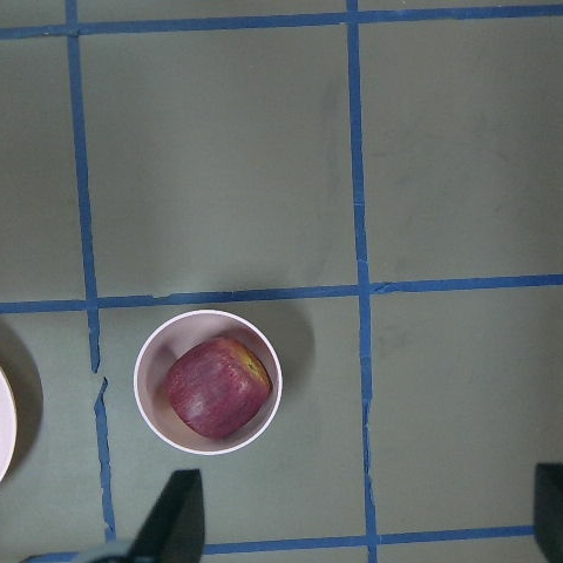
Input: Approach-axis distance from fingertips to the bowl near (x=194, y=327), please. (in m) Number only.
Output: 0.33
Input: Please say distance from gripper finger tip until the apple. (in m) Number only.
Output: 0.31
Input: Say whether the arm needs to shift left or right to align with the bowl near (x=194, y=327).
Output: left
